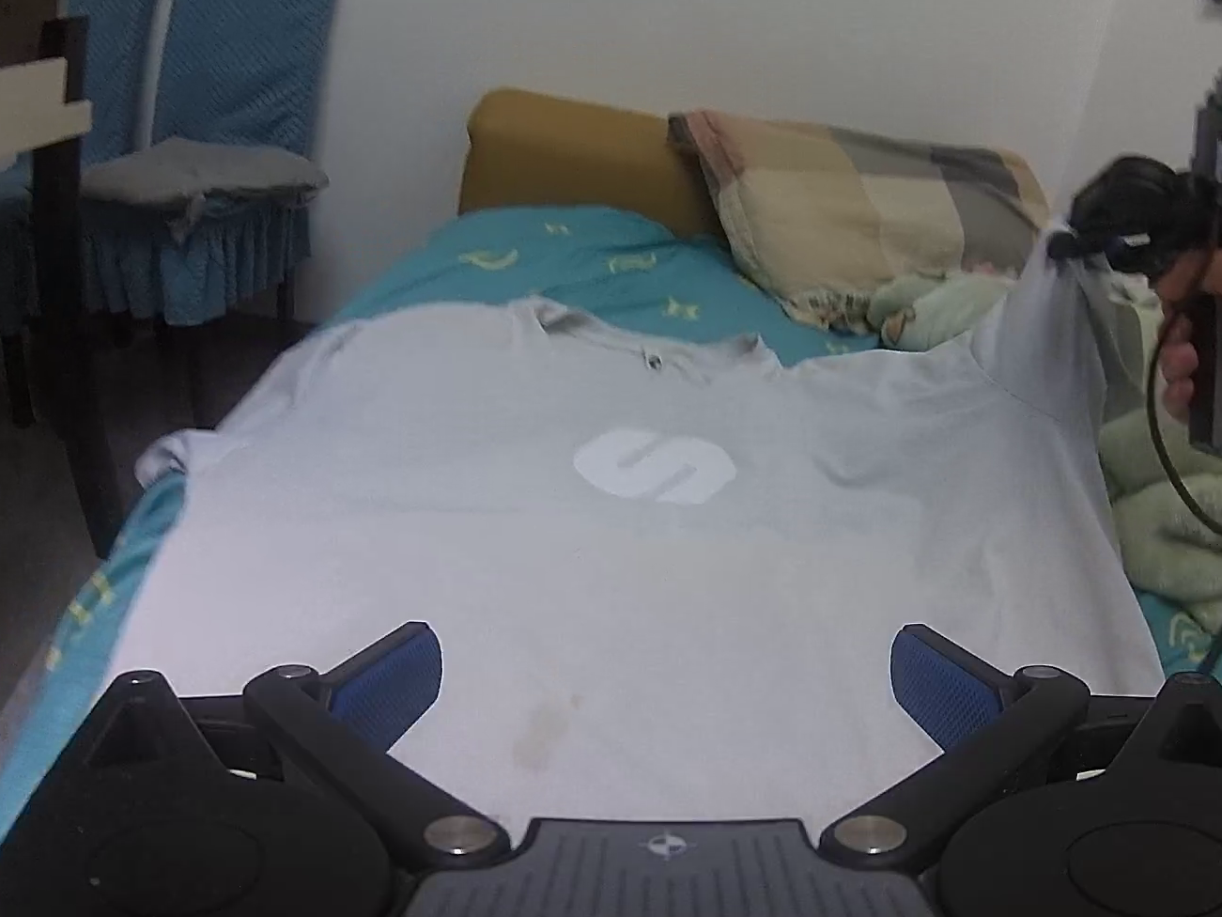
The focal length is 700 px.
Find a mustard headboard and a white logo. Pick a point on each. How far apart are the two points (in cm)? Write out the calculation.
Mustard headboard: at (569, 156), depth ~ 100.4 cm
White logo: at (654, 466), depth ~ 42.5 cm
Offset across the image ~ 49.4 cm
Depth offset = 100.4 - 42.5 = 57.9 cm
Distance = sqrt(offset across the image**2 + depth offset**2) = sqrt(49.4**2 + 57.9**2) = 76.1 cm
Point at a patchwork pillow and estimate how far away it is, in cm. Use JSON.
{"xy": [860, 212], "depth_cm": 93.6}
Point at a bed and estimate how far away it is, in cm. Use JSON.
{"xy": [513, 259], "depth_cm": 75.0}
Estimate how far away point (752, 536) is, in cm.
38.7
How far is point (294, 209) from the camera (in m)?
1.027
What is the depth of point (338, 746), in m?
0.072
